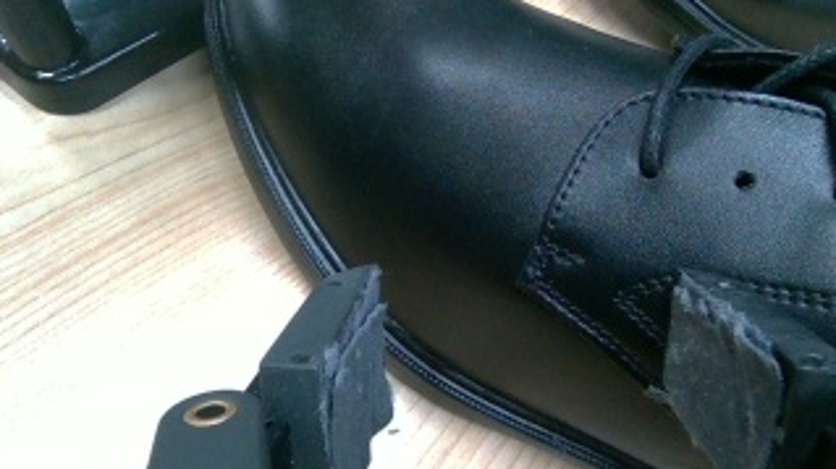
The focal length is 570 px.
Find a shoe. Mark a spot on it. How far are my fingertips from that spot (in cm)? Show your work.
Where the fingertips would meet: at (520, 333), depth: about 11.2 cm
Shoe: at (501, 153), depth: about 11.4 cm
Forward = object depth - fingertip depth = 11.4 - 11.2 = 0.2 cm
Right of the fingertips: about -0.4 cm
Down from the fingertips: about -3.6 cm
Distance = sqrt(forward^2 + right^2 + down^2) = sqrt(0.2^2 + (-0.4)^2 + (-3.6)^2) = 3.6 cm
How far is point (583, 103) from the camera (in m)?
0.10
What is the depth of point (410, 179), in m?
0.13
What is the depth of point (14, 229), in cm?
15.0
